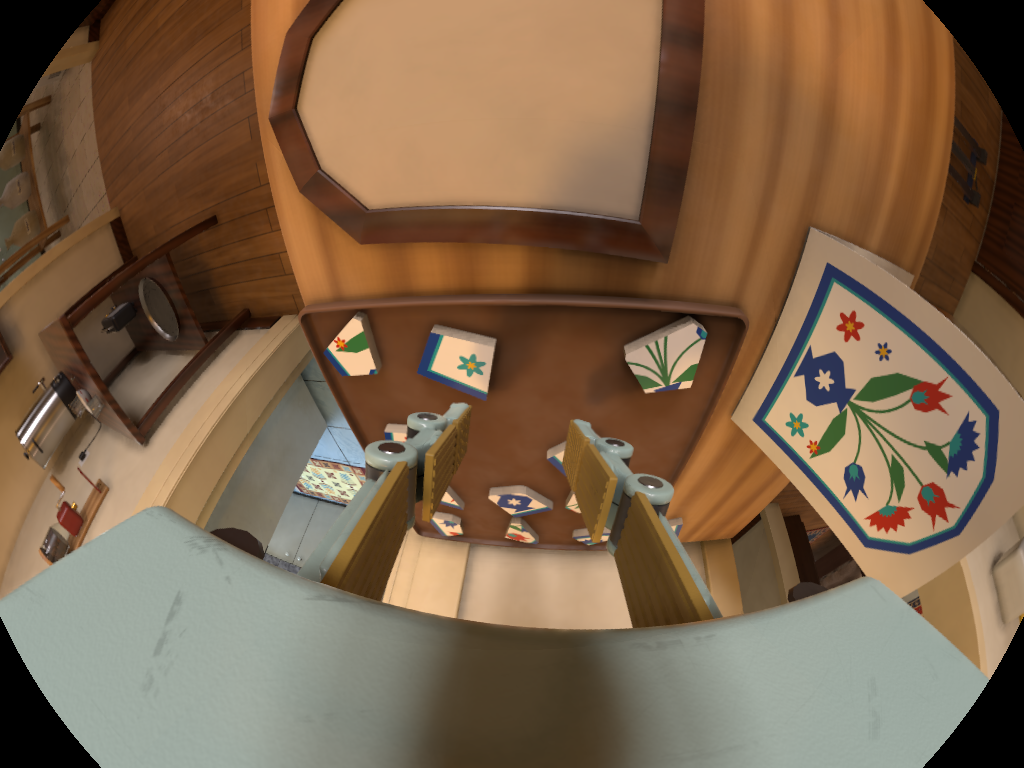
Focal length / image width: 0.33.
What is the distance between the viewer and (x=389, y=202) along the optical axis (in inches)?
6.99

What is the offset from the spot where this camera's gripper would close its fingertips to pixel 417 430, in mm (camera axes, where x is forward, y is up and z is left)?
(-33, 15, 51)

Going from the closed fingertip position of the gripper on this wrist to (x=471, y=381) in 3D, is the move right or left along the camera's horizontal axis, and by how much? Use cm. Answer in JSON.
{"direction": "left", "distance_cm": 3.6}

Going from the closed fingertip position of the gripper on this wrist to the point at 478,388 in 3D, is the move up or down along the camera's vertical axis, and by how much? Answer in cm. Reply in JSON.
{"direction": "up", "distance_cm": 3.4}

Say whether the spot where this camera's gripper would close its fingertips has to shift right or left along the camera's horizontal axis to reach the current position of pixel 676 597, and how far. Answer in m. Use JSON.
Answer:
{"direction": "right", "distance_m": 0.036}

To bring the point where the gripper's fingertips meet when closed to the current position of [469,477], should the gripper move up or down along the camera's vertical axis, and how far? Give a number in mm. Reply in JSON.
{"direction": "down", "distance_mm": 73}

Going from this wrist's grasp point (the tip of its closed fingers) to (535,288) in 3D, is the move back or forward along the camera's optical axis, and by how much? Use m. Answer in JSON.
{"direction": "forward", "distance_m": 0.028}

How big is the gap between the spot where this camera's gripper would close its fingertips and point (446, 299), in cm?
11.1

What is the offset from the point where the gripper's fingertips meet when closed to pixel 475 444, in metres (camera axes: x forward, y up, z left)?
(0.145, -0.024, 0.041)

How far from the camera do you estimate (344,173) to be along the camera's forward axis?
0.164 metres

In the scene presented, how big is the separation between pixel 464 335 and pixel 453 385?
4.8 cm

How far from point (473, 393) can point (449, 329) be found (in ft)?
0.192

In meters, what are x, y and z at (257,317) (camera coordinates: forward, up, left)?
(1.184, 0.294, 1.125)

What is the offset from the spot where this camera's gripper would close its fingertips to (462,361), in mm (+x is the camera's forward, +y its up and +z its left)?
(58, 55, 41)

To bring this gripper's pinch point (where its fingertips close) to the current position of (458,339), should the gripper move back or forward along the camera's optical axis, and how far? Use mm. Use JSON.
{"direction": "forward", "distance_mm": 44}

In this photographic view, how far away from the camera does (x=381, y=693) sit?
0.017 m

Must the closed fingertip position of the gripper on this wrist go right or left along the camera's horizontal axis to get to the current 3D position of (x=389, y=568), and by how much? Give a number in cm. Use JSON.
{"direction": "left", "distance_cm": 4.3}

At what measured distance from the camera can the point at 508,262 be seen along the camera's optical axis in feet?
0.702

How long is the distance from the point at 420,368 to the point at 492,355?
0.062 m

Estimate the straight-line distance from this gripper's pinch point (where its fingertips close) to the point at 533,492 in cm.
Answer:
21.4
